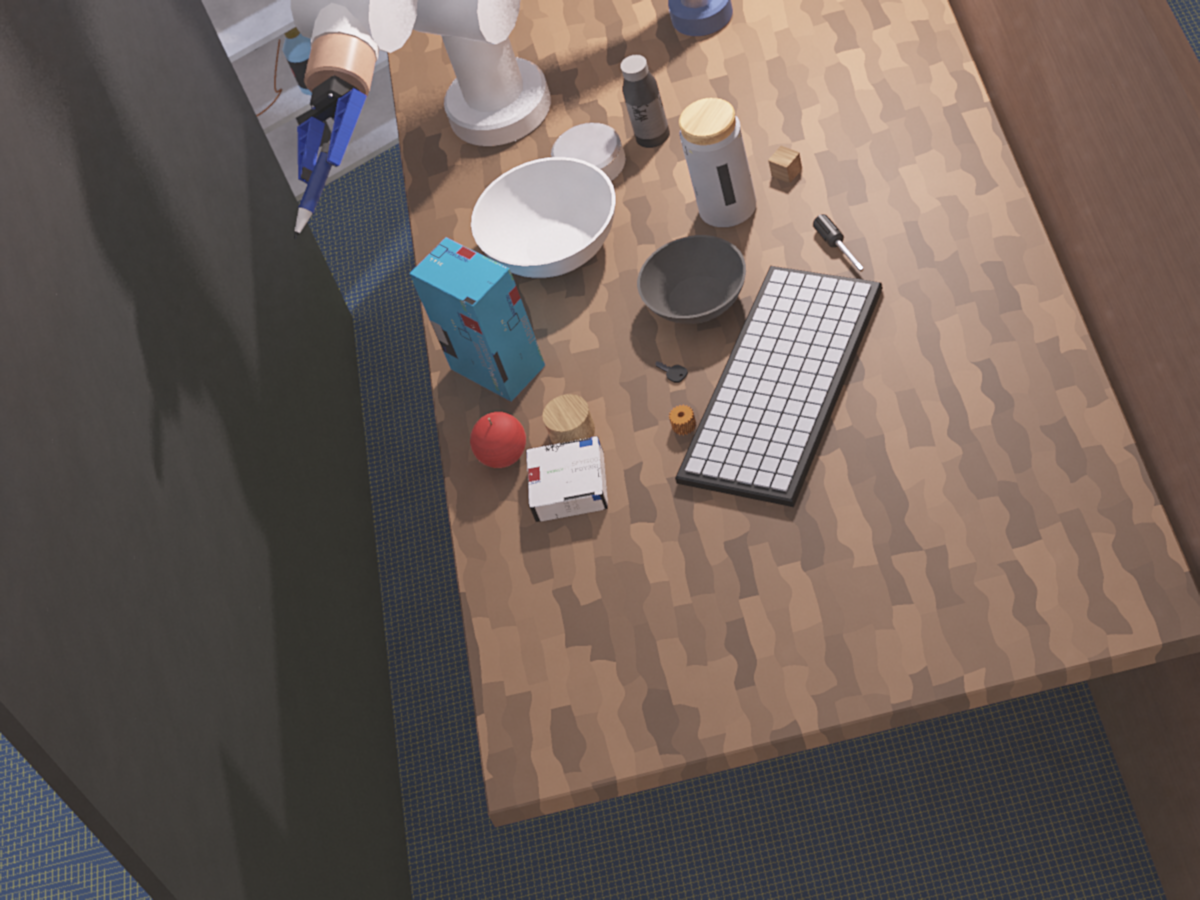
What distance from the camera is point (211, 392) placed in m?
2.514

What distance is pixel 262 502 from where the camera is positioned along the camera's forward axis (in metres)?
2.625

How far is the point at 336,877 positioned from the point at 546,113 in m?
0.990

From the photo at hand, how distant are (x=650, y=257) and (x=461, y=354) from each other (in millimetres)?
239

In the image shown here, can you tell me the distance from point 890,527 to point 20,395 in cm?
84.8

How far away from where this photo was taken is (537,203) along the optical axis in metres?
2.352

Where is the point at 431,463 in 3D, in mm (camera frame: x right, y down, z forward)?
(-286, 23, 3380)

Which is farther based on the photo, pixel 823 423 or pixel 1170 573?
pixel 823 423

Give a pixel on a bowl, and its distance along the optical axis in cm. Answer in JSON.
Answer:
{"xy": [692, 279], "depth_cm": 224.3}

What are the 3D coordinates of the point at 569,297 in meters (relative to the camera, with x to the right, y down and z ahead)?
(-0.035, -0.174, 2.274)

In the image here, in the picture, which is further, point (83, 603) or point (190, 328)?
point (190, 328)

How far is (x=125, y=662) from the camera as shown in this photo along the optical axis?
1934 mm

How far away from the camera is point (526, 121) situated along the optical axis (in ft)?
7.998

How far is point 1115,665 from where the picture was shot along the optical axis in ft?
6.095

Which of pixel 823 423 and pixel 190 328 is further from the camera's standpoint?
pixel 190 328

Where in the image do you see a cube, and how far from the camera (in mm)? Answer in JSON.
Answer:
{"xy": [785, 164], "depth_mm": 2290}

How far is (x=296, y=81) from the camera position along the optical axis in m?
3.730

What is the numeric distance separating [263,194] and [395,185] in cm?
70.6

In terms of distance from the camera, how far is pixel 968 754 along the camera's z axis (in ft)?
9.302
